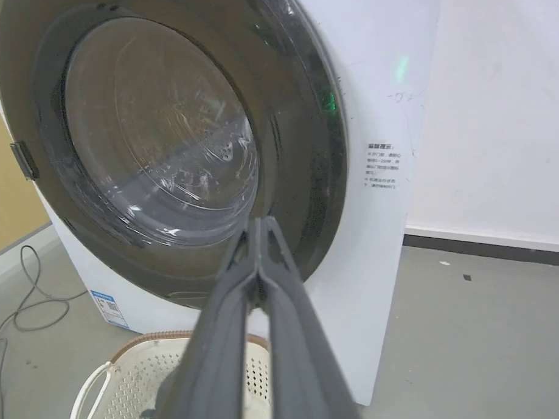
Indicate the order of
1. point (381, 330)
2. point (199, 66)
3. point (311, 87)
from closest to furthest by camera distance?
point (311, 87)
point (199, 66)
point (381, 330)

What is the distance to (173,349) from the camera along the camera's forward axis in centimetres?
53.0

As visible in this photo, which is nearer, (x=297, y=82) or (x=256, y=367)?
(x=297, y=82)

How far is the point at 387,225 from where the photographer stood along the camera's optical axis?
1.100 feet

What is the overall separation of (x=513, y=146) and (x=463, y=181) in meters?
0.127

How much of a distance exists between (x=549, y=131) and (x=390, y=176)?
63.7 centimetres

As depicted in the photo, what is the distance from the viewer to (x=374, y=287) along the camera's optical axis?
15.22 inches

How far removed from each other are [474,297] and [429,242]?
191mm

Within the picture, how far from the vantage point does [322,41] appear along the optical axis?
0.264 m

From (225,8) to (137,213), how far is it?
35.5cm

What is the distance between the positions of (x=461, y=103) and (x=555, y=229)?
0.415m

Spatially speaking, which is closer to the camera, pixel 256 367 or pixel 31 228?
pixel 256 367

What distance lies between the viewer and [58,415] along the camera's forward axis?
0.542 metres

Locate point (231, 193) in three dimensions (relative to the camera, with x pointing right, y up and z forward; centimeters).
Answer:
(-6.8, 2.3, 41.8)

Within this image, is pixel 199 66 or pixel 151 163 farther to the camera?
pixel 151 163

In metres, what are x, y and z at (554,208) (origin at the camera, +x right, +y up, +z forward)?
(0.673, 0.003, 0.764)

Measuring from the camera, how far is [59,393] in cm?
58.1

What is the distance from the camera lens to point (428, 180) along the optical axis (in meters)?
0.820

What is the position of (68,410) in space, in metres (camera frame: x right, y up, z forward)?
(-0.427, -0.410, 0.551)

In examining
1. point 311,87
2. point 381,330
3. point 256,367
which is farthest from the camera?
point 256,367

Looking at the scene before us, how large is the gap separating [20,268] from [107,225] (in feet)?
2.684

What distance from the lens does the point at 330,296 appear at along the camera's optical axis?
0.418 metres

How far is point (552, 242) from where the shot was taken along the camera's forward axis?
80.5 cm
